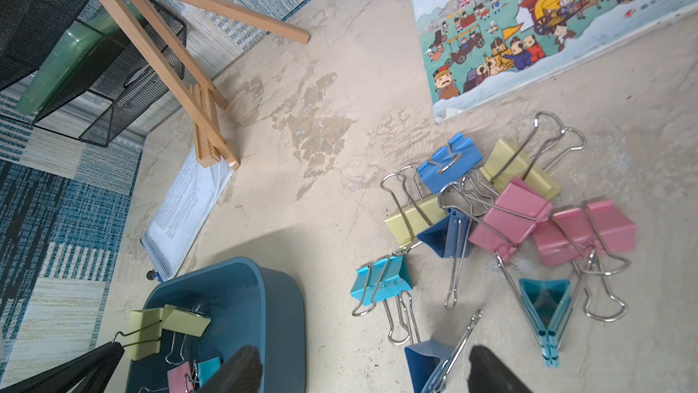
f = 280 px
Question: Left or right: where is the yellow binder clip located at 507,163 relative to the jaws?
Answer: Right

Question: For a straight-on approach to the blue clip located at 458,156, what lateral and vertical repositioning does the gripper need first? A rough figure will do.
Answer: Right by 7 cm; up by 3 cm

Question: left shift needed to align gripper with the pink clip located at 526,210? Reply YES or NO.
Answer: NO

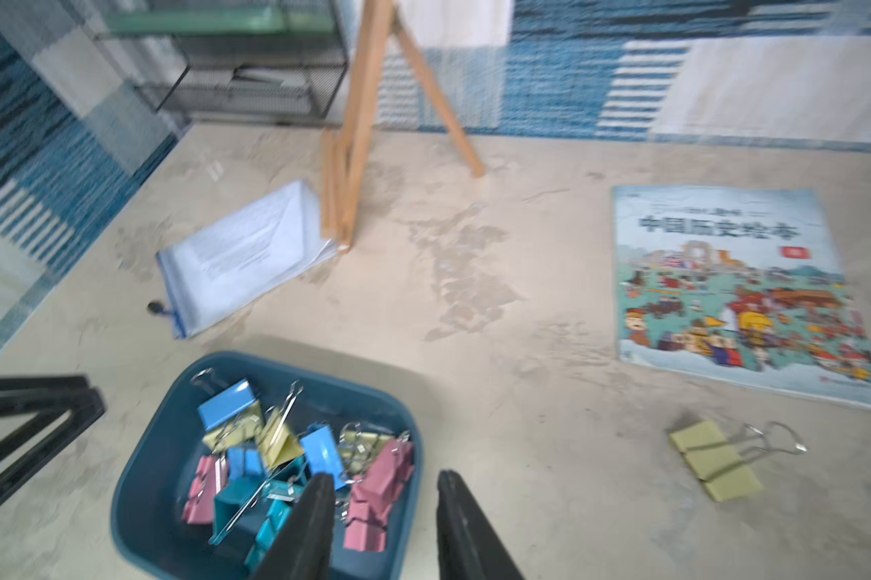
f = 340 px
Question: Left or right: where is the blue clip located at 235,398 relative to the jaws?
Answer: Left

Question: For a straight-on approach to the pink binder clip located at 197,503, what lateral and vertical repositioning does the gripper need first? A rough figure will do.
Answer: Left by 17 cm; down by 20 cm

